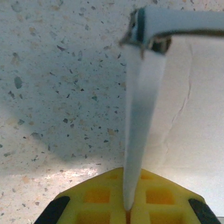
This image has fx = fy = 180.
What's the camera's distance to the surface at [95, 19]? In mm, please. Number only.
93
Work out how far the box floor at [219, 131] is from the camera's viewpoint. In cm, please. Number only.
11.5
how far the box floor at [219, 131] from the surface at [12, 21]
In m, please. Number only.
0.132
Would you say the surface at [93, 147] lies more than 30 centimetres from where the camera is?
no
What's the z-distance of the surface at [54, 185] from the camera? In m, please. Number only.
0.107
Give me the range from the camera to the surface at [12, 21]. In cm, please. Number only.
8.6
